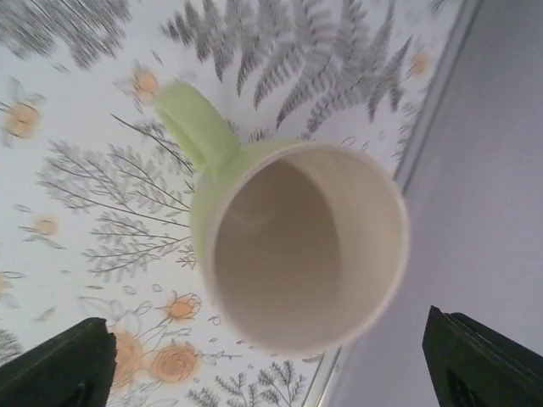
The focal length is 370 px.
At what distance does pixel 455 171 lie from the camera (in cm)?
27.5

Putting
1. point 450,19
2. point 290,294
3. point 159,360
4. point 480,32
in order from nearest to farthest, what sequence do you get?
point 290,294, point 159,360, point 450,19, point 480,32

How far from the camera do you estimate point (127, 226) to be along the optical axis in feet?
0.678

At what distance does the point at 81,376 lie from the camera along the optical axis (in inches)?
3.20

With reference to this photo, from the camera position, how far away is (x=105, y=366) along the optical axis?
0.091 meters

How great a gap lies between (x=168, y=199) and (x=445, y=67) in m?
0.213

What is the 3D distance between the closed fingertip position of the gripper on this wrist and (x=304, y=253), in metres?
0.104

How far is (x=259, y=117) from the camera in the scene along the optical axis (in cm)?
22.0

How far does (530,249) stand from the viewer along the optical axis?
21.9 cm

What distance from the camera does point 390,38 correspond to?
238 millimetres

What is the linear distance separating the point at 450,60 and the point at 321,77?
106 mm

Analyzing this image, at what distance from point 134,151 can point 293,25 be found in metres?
0.118

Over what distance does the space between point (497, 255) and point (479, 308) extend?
3.6 centimetres

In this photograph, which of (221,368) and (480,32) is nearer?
(221,368)

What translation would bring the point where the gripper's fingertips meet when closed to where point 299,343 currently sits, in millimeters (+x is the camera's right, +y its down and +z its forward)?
(9, 19, 43)

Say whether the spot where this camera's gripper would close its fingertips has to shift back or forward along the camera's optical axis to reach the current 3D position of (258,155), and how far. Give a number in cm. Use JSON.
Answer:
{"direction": "forward", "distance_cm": 2.8}

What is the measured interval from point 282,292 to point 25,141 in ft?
0.491

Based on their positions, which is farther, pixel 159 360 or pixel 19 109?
pixel 159 360

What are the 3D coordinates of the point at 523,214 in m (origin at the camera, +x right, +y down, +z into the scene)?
(0.158, 0.007, 0.227)

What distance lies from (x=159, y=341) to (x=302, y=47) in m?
0.202

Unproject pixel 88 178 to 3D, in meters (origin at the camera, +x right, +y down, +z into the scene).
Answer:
(-0.099, -0.013, 0.195)

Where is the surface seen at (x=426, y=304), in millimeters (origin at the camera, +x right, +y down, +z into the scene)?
(114, 75, 268)

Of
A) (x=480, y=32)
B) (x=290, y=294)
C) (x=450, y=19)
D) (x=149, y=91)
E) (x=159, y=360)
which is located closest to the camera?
(x=290, y=294)

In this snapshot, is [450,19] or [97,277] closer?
[97,277]

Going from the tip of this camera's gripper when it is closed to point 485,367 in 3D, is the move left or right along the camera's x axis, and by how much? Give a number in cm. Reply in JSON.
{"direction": "right", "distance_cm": 4.2}

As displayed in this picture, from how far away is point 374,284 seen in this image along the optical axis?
0.507 ft

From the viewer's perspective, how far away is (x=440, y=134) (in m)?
0.275
